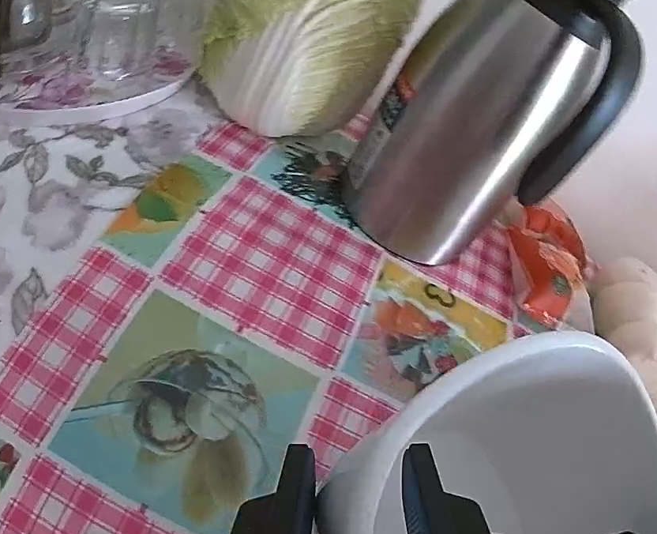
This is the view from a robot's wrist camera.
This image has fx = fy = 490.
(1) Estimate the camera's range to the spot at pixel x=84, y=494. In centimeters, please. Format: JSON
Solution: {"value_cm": 19.4}
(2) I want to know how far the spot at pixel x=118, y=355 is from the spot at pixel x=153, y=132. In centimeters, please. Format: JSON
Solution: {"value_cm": 19.9}
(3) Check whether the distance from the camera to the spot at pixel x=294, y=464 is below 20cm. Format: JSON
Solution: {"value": true}
